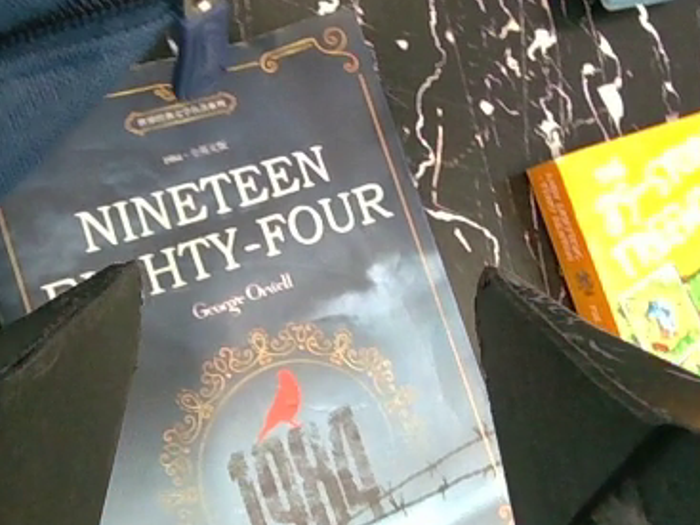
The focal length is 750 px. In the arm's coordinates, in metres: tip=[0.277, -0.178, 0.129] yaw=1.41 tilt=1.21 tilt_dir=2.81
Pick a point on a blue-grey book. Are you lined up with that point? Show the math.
Blue-grey book: at (306, 487)
Going straight down, the gripper lands at: (175, 337)
Error right in the image ≈ 0.046 m
Error up in the image ≈ -0.046 m
Image right, in the arm's axes = (cos(yaw), sin(yaw)) = (cos(1.41), sin(1.41)) = (0.160, 0.987)
Image up, in the arm's axes = (-sin(yaw), cos(yaw)) = (-0.987, 0.160)
Move = error right * image right + error up * image up = 0.046 * (0.160, 0.987) + (-0.046) * (-0.987, 0.160) = (0.053, 0.038) m
Target = tip + move = (0.277, -0.178) + (0.053, 0.038) = (0.330, -0.140) m
Distance to move = sqrt(0.053^2 + 0.038^2) = 0.065 m
Lined up (within 0.02 m)? 0.065 >= 0.02, so no
